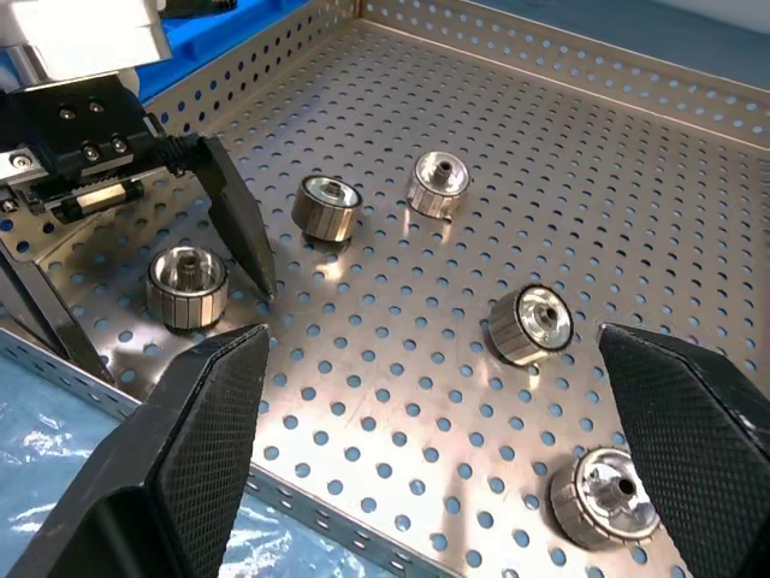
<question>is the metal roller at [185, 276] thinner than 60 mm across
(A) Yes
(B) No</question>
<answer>A</answer>
